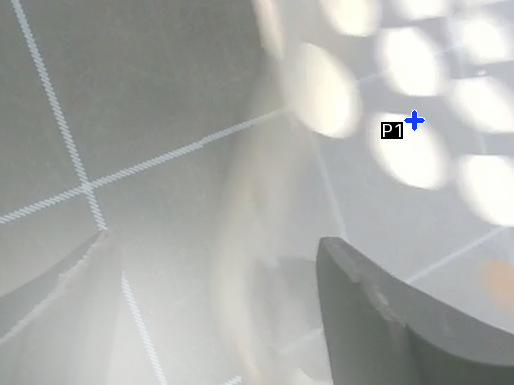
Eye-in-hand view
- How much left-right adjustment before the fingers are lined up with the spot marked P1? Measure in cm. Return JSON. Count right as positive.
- {"right_cm": 10.1}
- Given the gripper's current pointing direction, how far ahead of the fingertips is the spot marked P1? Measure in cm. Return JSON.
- {"value_cm": 12.9}
